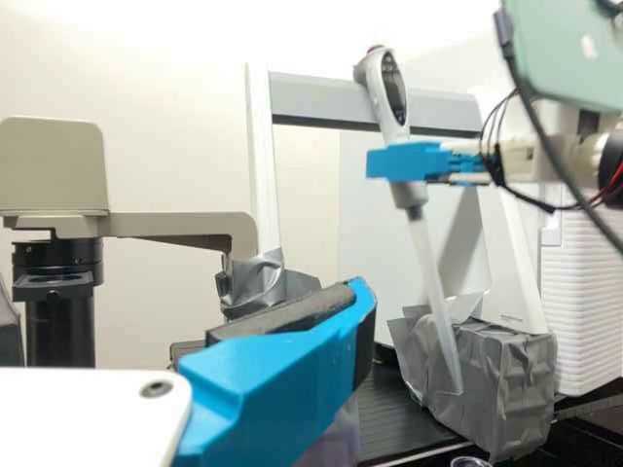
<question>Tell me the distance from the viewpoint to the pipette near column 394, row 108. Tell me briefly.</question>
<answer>The z-distance from the camera to the pipette near column 394, row 108 is 456mm.</answer>
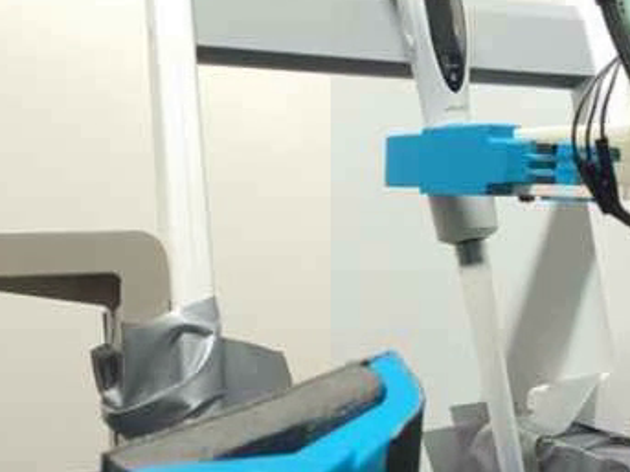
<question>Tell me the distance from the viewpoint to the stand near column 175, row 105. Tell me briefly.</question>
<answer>The z-distance from the camera to the stand near column 175, row 105 is 406mm.</answer>
